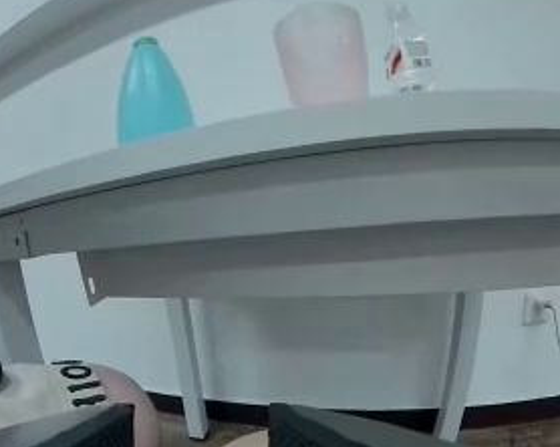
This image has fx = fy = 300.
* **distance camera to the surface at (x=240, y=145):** 7.1in
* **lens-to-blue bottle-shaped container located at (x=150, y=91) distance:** 10.2in
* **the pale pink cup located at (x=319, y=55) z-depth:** 9.1in
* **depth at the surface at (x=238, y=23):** 31.6in
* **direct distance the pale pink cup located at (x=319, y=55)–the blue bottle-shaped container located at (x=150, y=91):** 6.0in
